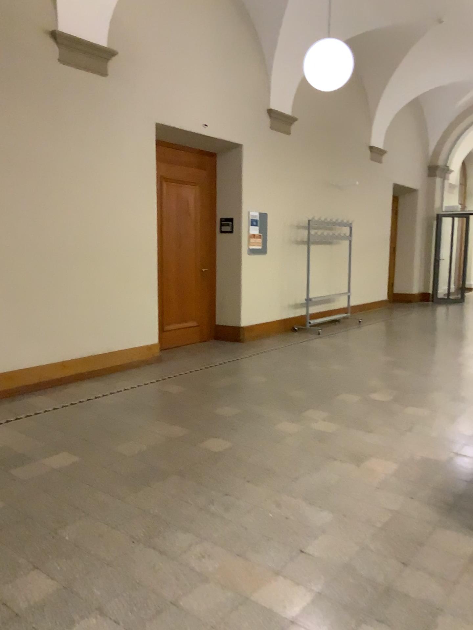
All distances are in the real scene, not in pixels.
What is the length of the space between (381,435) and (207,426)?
1.25 meters

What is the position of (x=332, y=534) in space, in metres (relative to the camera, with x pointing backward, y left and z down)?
(-2.42, -0.45, 1.05)

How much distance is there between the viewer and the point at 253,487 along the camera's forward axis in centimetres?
288

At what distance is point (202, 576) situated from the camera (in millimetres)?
2113

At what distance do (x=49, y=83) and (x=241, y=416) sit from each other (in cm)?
344

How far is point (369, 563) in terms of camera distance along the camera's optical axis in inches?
86.7

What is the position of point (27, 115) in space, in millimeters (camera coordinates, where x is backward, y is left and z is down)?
(-4629, 1845, -1705)

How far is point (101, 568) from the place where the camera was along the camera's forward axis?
216 cm

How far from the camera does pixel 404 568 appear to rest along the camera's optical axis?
2168 mm

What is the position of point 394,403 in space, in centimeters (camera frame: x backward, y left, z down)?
(-435, -132, 80)

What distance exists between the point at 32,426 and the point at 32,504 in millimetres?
1234

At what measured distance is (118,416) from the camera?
403cm

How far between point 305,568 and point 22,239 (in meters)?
3.76

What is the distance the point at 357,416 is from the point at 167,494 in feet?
6.00

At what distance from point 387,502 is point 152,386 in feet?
8.77

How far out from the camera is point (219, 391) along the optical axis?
4.73 m

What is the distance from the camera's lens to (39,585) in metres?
2.04

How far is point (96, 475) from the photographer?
118 inches
